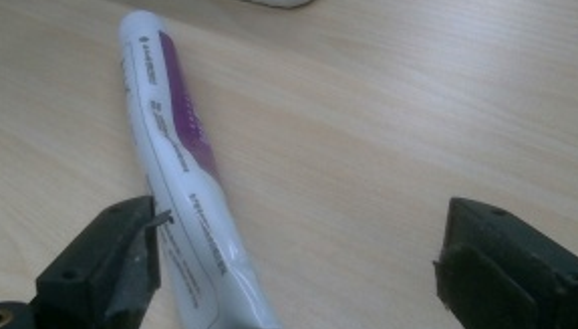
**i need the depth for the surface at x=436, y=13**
28 cm

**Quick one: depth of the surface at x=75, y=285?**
6 cm

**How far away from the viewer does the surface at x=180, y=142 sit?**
16 cm

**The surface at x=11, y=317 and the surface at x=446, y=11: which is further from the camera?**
The surface at x=446, y=11

